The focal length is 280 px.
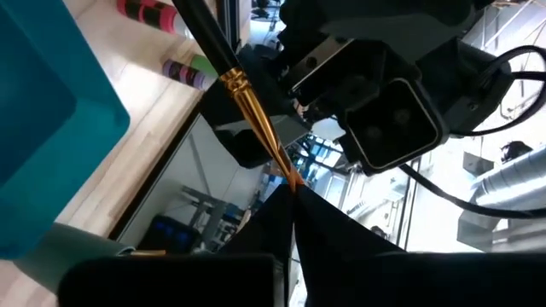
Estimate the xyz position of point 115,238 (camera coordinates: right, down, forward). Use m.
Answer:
(-0.299, 0.168, 0.529)

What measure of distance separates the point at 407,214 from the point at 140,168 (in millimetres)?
3423

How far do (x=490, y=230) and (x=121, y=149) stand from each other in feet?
10.313

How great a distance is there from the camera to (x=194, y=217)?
325.7 cm

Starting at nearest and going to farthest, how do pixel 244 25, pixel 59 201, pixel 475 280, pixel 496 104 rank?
pixel 475 280 < pixel 496 104 < pixel 59 201 < pixel 244 25

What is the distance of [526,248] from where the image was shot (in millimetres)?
2149

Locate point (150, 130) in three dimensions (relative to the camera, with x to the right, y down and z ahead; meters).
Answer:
(-0.230, -0.039, 0.528)

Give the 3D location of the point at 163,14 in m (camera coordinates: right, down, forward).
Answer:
(-0.131, -0.167, 0.335)

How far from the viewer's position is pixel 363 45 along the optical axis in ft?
0.475

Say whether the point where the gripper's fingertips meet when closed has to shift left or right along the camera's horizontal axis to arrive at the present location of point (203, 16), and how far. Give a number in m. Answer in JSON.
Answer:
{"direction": "left", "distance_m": 0.031}

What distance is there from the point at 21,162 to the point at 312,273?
366 mm

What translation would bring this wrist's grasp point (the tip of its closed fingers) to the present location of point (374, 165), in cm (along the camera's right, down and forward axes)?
(5.3, -1.0, 6.1)

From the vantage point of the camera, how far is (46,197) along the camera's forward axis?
0.967ft

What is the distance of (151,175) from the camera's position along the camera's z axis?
1.933ft

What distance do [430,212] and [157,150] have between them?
3259mm

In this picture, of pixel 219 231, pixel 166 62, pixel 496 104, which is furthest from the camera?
pixel 219 231

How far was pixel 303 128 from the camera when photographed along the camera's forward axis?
0.508ft

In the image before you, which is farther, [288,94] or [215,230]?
[215,230]

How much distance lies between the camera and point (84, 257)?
0.317 m

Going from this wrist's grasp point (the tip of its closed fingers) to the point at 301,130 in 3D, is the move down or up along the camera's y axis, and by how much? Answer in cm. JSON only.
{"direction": "up", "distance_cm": 3.0}

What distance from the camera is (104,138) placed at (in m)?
0.337

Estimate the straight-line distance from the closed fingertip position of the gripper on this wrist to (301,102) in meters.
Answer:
0.079

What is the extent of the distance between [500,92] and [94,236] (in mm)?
441

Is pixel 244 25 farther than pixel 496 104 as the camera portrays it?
Yes

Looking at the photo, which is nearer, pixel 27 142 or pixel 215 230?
pixel 27 142

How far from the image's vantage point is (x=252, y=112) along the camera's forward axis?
9.1cm

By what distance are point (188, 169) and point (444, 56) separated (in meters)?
3.136
